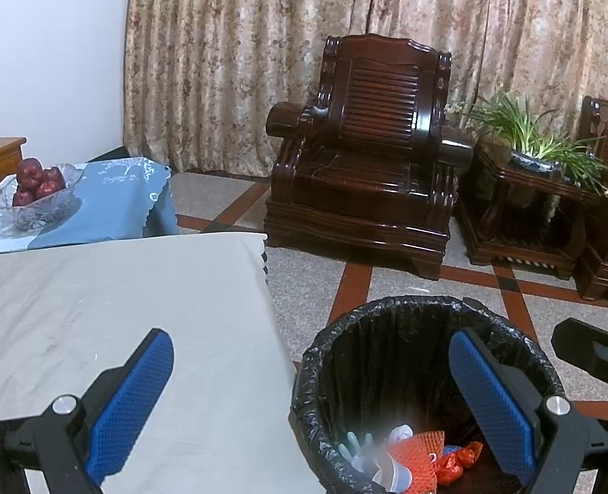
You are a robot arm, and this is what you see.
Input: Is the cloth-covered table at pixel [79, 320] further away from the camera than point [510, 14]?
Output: no
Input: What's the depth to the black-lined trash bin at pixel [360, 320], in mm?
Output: 454 millimetres
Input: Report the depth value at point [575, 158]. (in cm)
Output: 133.1 centimetres
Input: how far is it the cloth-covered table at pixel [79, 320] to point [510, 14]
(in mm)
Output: 2323 millimetres
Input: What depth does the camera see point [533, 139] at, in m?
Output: 1.379 metres
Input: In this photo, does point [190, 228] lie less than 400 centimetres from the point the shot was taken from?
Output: yes
